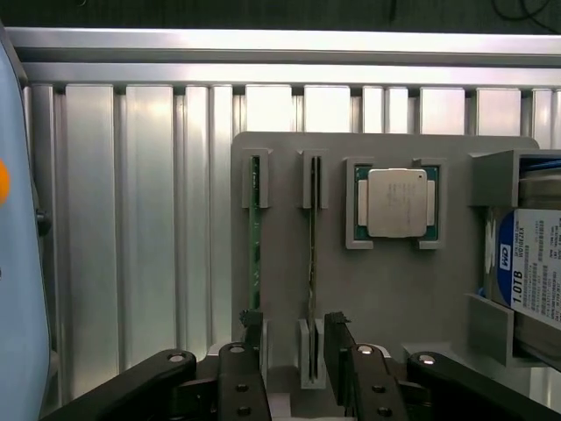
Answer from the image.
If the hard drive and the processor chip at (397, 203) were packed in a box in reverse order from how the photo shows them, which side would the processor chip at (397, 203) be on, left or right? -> right
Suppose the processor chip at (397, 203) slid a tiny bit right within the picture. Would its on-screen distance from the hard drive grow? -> no
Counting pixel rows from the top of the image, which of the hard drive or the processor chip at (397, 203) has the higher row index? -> the hard drive
